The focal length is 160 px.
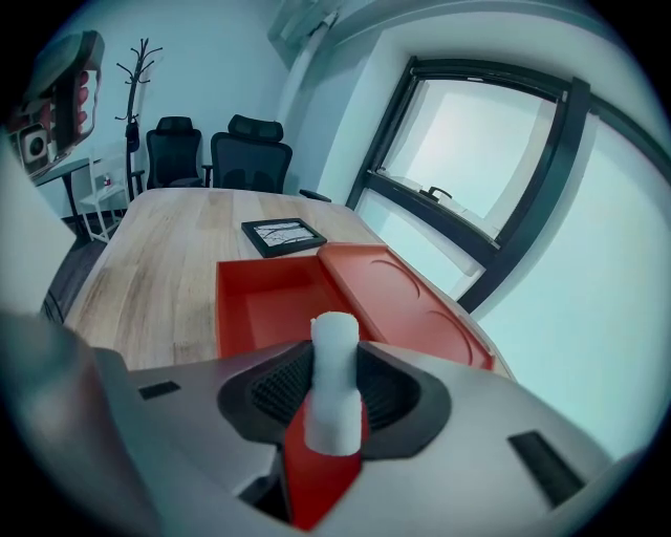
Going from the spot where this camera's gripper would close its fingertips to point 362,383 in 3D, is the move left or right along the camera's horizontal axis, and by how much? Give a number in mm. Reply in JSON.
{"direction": "right", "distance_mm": 22}

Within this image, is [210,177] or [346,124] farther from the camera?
[210,177]

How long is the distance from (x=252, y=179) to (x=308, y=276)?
0.982 metres

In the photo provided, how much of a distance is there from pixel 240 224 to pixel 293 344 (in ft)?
1.031

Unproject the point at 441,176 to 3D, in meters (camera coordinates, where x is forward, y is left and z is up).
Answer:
(0.665, -0.533, 0.452)

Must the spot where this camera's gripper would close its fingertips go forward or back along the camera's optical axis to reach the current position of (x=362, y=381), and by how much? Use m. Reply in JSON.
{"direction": "back", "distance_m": 0.021}

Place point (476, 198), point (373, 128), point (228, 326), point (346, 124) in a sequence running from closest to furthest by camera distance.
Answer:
point (228, 326), point (476, 198), point (346, 124), point (373, 128)

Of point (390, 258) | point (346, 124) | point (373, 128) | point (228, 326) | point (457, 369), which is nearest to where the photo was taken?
point (457, 369)

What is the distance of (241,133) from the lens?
0.733 m

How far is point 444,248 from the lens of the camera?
0.683m

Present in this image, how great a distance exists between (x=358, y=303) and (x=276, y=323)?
0.097 metres

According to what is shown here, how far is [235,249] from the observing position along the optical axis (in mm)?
248

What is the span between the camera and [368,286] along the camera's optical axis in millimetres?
185

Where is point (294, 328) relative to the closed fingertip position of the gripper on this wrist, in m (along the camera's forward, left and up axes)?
(0.069, 0.044, -0.022)

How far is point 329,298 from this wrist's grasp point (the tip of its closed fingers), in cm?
12.1

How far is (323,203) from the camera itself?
2.109 ft

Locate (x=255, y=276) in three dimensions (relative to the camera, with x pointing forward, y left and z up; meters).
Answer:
(0.174, 0.097, -0.013)

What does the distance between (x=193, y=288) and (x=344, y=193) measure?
1.045 m

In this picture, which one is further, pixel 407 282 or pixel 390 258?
pixel 390 258

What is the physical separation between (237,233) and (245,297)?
0.556ft

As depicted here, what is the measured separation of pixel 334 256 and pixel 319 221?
29.3 centimetres

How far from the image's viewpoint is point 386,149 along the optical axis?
853 mm

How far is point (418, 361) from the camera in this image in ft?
0.208

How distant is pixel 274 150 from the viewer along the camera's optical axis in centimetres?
88.5

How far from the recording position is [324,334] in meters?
0.100

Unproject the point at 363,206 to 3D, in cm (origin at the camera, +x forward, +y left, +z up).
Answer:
(108.6, -18.2, 42.1)

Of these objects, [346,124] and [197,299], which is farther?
[346,124]
